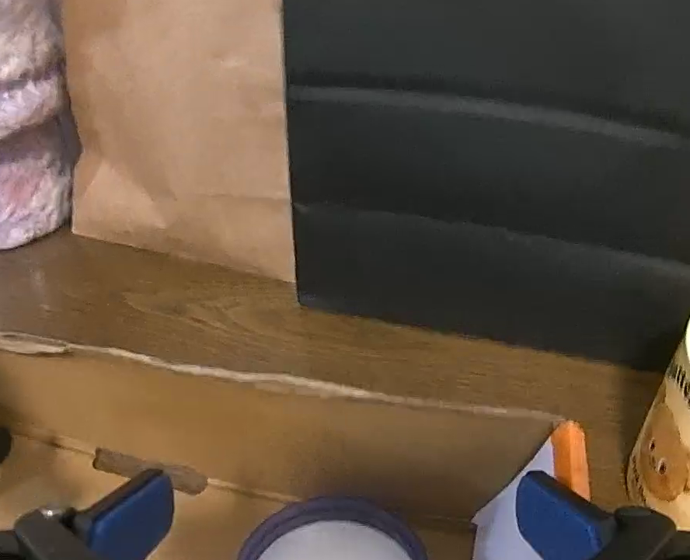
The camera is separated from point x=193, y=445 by 222 mm.
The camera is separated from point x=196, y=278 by 366 mm.
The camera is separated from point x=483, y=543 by 186 mm.
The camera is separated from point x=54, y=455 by 243 mm.
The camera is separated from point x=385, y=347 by 307 mm.
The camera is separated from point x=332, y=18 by 248 mm.
